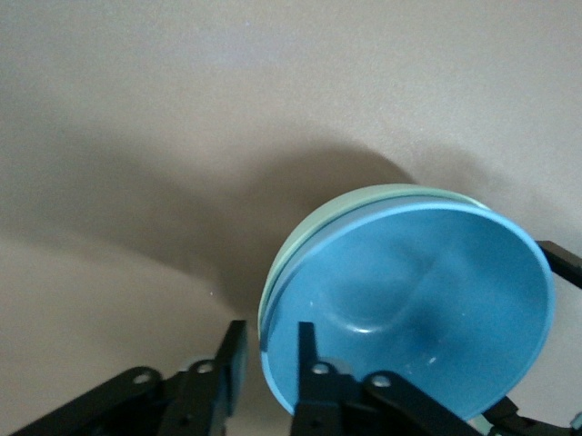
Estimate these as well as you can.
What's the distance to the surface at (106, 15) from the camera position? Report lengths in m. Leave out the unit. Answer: 0.157
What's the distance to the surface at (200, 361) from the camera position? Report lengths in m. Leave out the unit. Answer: 0.121
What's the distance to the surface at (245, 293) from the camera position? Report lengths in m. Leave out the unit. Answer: 0.220
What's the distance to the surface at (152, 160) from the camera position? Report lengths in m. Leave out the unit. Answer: 0.183
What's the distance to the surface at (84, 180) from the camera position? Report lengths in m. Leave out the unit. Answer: 0.183
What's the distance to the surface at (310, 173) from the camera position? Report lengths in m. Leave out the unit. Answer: 0.195
